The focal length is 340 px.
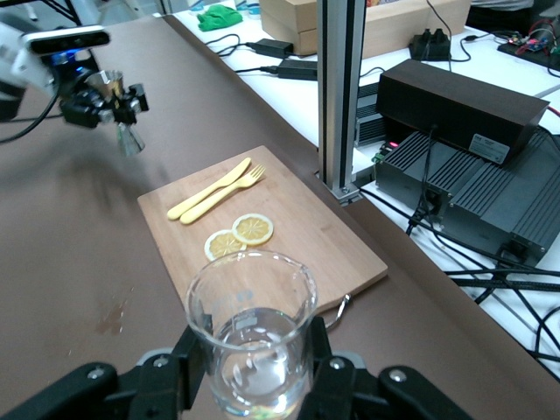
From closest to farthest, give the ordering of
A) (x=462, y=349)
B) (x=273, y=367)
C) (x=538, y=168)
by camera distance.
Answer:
(x=273, y=367)
(x=462, y=349)
(x=538, y=168)

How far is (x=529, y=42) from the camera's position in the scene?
2.639 ft

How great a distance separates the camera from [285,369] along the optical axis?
0.436 feet

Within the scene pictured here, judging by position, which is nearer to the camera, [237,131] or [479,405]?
[479,405]

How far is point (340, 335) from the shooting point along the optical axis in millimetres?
382

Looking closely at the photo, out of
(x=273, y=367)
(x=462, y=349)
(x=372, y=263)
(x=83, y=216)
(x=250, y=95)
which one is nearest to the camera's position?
(x=273, y=367)

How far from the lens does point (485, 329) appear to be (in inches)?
14.63

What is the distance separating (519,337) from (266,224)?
0.326 metres

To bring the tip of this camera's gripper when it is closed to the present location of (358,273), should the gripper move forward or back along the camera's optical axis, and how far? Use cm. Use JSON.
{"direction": "forward", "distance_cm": 25.4}

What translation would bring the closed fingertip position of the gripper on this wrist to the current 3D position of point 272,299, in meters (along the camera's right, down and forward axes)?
(0.006, -0.016, 0.003)

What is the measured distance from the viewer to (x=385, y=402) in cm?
10.2

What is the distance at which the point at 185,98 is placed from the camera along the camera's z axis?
2.640ft

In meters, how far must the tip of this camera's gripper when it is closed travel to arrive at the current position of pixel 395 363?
0.254

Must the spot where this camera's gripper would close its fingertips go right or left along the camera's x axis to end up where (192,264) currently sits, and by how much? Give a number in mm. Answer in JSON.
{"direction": "left", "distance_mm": 107}

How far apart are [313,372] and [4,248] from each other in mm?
597

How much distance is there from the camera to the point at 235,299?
16.2 centimetres

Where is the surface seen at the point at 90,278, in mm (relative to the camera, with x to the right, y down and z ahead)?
(-267, 93, 468)

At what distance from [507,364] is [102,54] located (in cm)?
124.7

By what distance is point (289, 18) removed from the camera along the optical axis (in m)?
0.882

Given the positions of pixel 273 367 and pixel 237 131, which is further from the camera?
pixel 237 131

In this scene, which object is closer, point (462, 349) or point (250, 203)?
point (462, 349)

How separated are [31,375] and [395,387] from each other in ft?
1.459

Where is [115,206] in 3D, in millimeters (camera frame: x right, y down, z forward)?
(-280, -8, 565)

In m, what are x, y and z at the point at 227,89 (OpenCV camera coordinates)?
(-0.131, -0.295, 0.817)

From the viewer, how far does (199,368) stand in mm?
137

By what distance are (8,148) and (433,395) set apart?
0.910m

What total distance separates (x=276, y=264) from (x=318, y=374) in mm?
56
